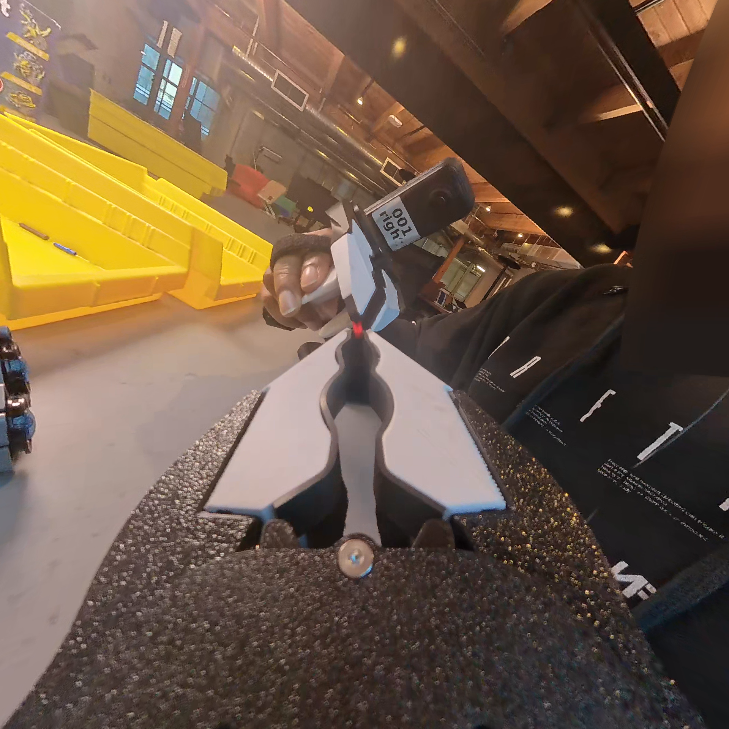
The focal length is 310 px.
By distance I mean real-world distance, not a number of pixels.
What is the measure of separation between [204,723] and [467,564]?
4.0 centimetres

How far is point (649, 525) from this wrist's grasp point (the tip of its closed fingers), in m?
0.214

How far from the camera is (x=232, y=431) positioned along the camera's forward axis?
82 millimetres

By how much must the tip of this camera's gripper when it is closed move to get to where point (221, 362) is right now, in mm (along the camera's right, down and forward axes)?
(-161, 13, 190)

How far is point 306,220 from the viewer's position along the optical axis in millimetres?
4311

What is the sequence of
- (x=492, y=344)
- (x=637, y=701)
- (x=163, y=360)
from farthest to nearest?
(x=492, y=344)
(x=163, y=360)
(x=637, y=701)

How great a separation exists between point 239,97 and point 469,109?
11.593 feet

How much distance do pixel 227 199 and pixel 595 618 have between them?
157.8 centimetres

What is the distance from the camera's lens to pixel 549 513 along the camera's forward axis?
63 millimetres

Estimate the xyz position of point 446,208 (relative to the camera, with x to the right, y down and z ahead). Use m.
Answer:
(0.067, -0.127, 0.249)

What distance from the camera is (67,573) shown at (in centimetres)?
13.6

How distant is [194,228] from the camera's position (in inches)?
14.44

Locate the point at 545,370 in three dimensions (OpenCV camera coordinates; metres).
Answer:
(0.173, 0.006, 0.292)

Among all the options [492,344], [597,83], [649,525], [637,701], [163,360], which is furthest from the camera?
[597,83]

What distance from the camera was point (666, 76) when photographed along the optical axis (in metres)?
2.408

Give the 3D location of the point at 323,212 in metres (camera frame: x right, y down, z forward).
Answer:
(-0.599, -2.230, 4.486)

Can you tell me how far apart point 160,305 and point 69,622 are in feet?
1.114

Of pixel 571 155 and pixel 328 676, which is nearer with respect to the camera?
pixel 328 676

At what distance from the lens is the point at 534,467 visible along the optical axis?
73 millimetres

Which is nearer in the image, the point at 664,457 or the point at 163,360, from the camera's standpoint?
the point at 664,457

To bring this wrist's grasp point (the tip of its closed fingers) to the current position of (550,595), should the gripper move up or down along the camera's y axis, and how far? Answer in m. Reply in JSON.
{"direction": "down", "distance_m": 0.051}

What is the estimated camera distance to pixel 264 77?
4706 millimetres

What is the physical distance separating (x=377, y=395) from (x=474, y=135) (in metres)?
4.680

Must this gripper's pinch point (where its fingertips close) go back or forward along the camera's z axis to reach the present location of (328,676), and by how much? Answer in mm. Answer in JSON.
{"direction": "back", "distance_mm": 113}

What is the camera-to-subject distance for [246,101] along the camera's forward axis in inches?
186.20

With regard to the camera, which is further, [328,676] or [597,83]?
[597,83]

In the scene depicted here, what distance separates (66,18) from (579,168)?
5.180m
